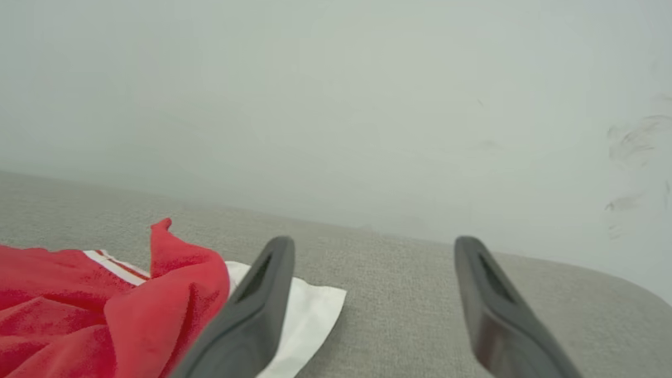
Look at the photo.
[request] Along the optical axis, what's the offset from point <117, 241> to point <196, 114>? Report lengths in cm.
[reply] 24.3
[request] How far away does point <113, 265> sit from the point where this was shot? Report lengths in cm.
[reply] 28.0
[request] Depth comparison between point <460, 22> and point <189, 189>: which is farther?
[reply] point <189, 189>
[request] Find the real distance, not the image one, between point <117, 241> and point <196, 114>. Report lengths in cm.
[reply] 28.2
[request] What depth does the camera see point <307, 251> at? Report lengths in cm.
[reply] 35.2
[request] Straight-line distance, point <460, 22> to point <113, 265>? Report lengths in cm.
[reply] 43.7
[request] Tell me if point <303, 222> is nearer to the camera than 21 centimeters. Return a boolean.
[reply] false
[request] Estimate the true distance between point <307, 251> and point <303, 222>. Report lengths in cm.
[reply] 6.5
